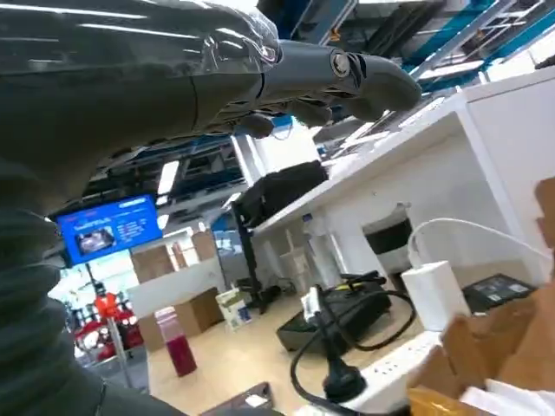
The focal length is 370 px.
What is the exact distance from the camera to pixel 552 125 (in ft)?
1.29

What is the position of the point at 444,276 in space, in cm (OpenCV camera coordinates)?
(15.8, 6.4, 33.5)

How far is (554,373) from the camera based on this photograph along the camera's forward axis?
0.17 meters

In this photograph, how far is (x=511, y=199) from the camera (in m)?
0.36

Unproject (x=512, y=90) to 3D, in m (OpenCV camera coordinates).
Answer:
(0.259, -0.130, 0.382)

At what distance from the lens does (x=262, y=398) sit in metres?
0.44

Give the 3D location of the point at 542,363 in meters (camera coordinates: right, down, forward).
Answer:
(0.137, 0.081, 0.177)

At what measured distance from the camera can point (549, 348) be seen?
0.18 metres

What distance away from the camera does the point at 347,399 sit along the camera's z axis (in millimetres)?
289

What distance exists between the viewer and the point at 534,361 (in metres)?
0.18

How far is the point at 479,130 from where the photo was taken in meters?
0.36

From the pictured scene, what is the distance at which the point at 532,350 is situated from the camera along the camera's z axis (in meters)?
0.19
